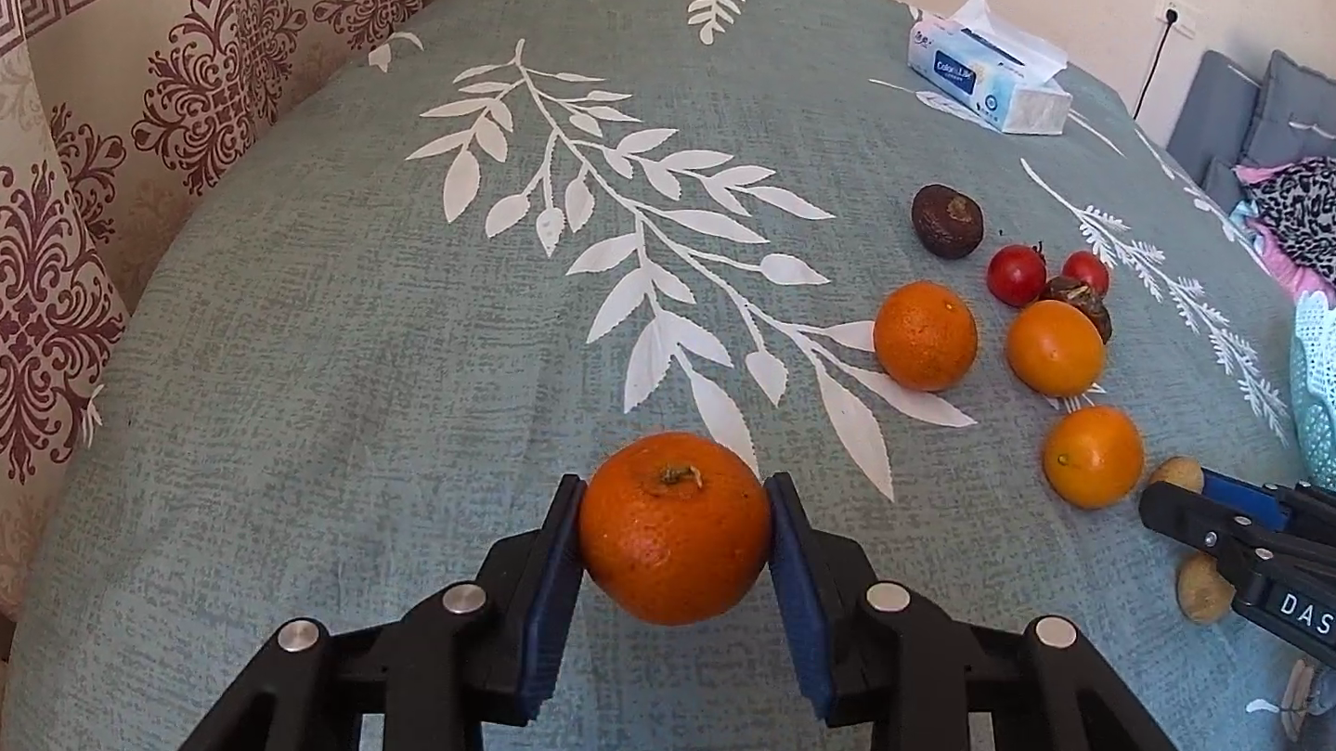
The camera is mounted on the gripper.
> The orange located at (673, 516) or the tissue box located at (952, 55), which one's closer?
orange
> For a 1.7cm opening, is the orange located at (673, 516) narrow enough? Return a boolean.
False
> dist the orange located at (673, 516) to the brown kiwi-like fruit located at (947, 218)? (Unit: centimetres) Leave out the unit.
21.2
